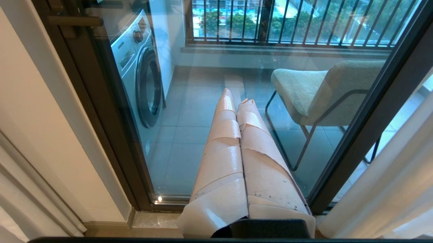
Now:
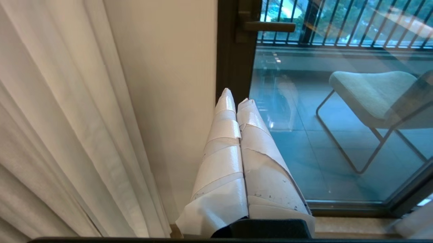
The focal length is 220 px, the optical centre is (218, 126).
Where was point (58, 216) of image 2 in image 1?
out of view
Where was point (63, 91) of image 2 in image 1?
out of view
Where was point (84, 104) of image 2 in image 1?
out of view
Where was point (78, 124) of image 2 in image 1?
out of view
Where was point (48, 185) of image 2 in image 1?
out of view
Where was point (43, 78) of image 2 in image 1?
out of view
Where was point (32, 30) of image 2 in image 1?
out of view
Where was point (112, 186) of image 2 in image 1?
out of view
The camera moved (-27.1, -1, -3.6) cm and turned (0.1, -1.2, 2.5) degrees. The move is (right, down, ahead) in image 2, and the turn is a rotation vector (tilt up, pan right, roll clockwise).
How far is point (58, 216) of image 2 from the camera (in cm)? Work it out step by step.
Match in image 1: out of view, so can't triangulate
Depth by eye: about 57.9 cm
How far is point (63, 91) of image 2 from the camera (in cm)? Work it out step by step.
Match in image 1: out of view, so can't triangulate
Depth by eye: about 35.1 cm
